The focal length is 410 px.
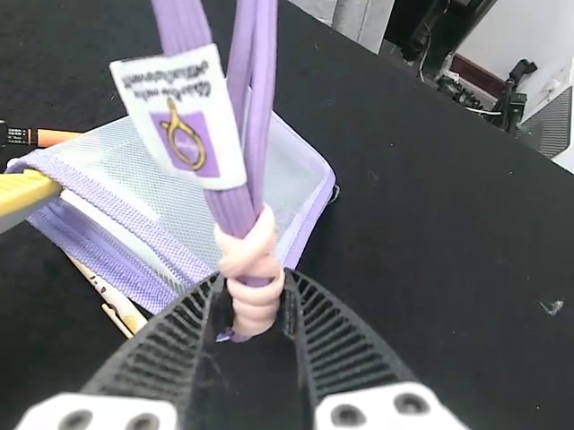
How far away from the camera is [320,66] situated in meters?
0.401

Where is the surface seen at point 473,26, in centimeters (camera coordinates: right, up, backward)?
(73.7, 71.8, -157.6)

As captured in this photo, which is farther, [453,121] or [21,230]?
[453,121]

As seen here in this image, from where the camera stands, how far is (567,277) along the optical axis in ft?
1.178

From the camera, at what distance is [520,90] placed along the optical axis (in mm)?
1706

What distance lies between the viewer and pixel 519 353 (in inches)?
12.32

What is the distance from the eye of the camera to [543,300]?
0.341m

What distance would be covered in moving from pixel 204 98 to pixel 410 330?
0.267 meters

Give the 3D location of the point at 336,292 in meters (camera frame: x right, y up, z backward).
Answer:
(0.040, -0.059, -0.298)

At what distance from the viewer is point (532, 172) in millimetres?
408

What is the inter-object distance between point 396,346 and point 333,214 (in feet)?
0.357

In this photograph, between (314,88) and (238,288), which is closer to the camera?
(238,288)

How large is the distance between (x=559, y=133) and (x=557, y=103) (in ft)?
0.529

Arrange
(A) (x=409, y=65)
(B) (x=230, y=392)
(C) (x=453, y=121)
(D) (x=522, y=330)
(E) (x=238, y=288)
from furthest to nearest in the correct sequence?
(A) (x=409, y=65), (C) (x=453, y=121), (D) (x=522, y=330), (B) (x=230, y=392), (E) (x=238, y=288)

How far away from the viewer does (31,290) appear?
0.248 meters

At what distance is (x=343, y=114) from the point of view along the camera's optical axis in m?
0.380

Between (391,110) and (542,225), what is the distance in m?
0.176
